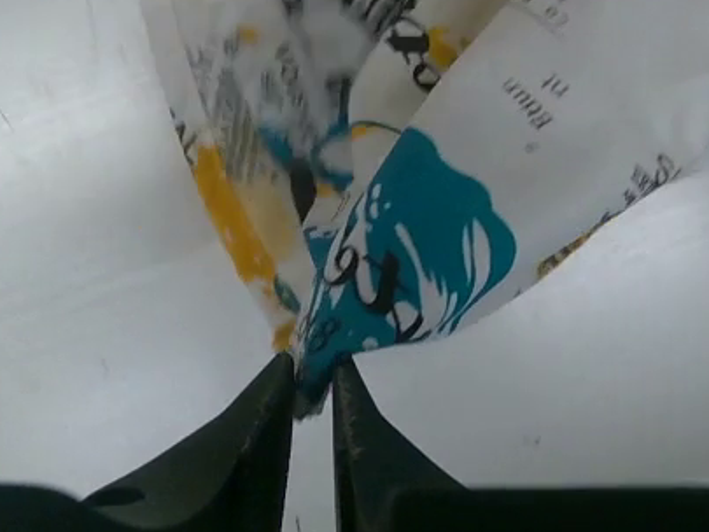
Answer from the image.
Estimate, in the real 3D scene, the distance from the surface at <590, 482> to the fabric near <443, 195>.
A straight line from the surface at <590, 482> to the fabric near <443, 195> would be 0.241 metres long.
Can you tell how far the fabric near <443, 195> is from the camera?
In camera coordinates, the fabric near <443, 195> has a depth of 0.160 metres.
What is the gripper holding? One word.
Cloth
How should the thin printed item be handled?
Keep a firm pinch on its gathered end and move slowly so it doesn't slip or snag.
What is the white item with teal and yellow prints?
A thin printed cloth
